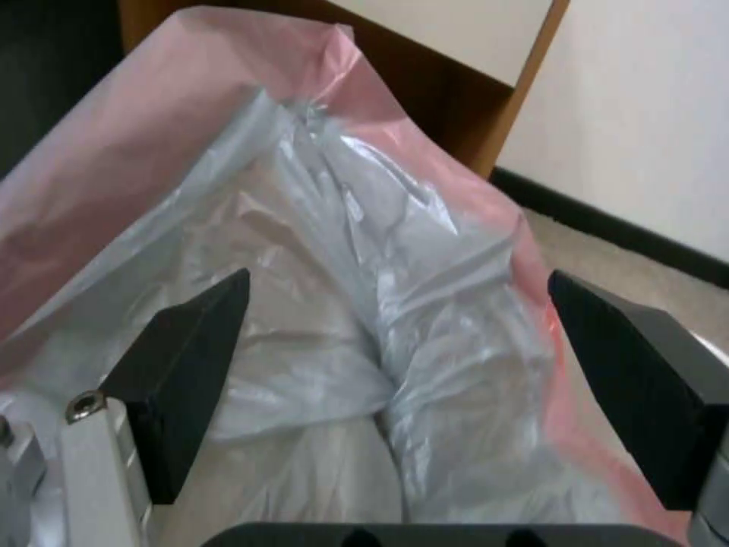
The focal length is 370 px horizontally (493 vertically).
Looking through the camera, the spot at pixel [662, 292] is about 31 in away.
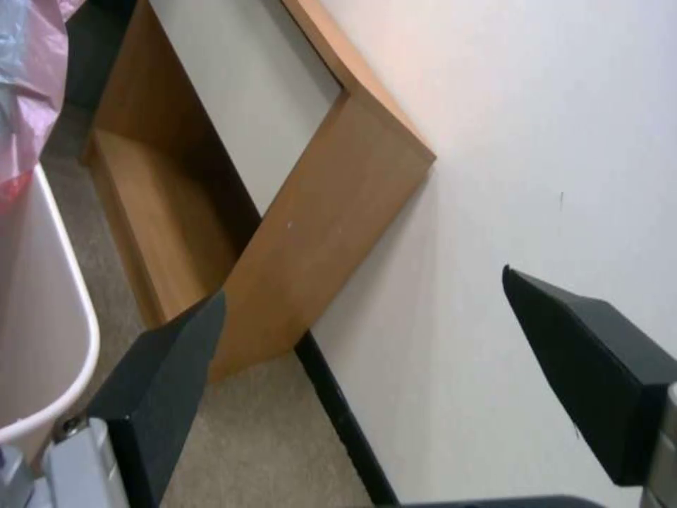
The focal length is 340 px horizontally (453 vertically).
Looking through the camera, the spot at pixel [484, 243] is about 24 in away.
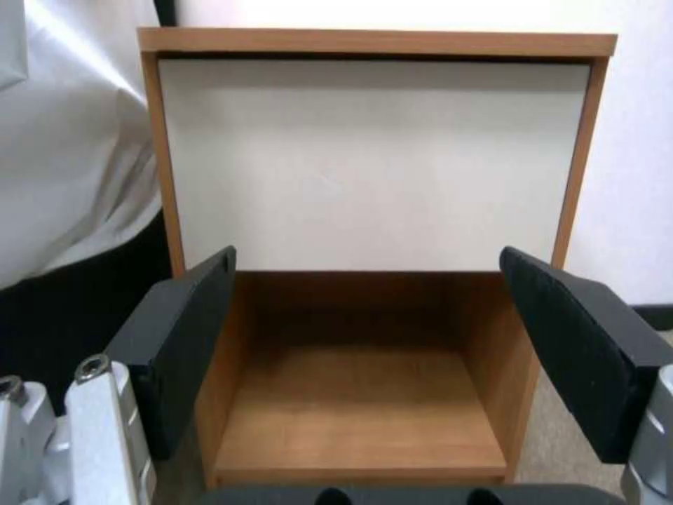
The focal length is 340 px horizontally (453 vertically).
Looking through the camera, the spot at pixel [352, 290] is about 27 in away.
